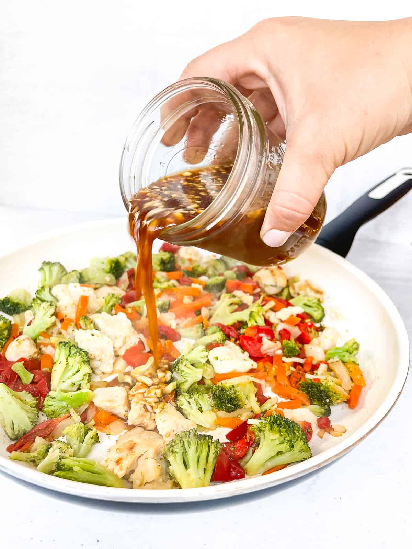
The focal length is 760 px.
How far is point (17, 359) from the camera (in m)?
0.483
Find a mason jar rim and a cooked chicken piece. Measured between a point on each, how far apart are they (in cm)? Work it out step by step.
Mason jar rim: at (241, 161), depth ≈ 39.6 cm
Cooked chicken piece: at (132, 450), depth ≈ 41.4 cm
Offset across the image ≈ 16.6 cm
Depth offset = 41.4 - 39.6 = 1.8 cm
Straight-line distance = √(offset across the image² + depth offset²) = √(16.6² + 1.8²) = 16.7 cm
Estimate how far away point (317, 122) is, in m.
0.397
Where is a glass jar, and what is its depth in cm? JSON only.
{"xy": [214, 141], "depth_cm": 47.0}
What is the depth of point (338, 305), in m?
0.551
